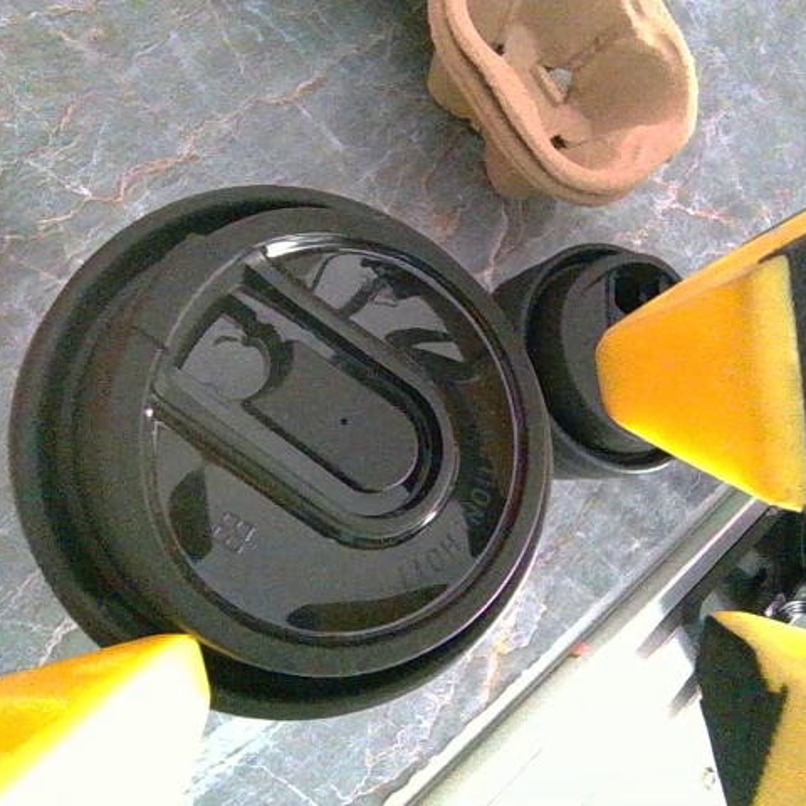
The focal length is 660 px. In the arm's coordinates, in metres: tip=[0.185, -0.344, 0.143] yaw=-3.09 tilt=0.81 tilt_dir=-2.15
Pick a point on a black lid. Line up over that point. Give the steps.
Black lid: at (235, 445)
Spot straight below the gripper: (392, 632)
Gap right in the image ≈ -0.026 m
Gap up in the image ≈ 0.030 m
Image right, in the arm's axes = (cos(yaw), sin(yaw)) = (cos(-3.09), sin(-3.09)) = (-0.999, -0.052)
Image up, in the arm's axes = (-sin(yaw), cos(yaw)) = (0.052, -0.999)
Move = gap right × image right + gap up × image up = -0.026 × (-0.999, -0.052) + 0.030 × (0.052, -0.999) = (0.028, -0.029) m
Goal = tip + move = (0.185, -0.344) + (0.028, -0.029) = (0.213, -0.373) m
Length of the move = √(0.028² + (-0.029)²) = 0.040 m
Lined up before the move (within 0.02 m)? 0.040 ≥ 0.02, so no
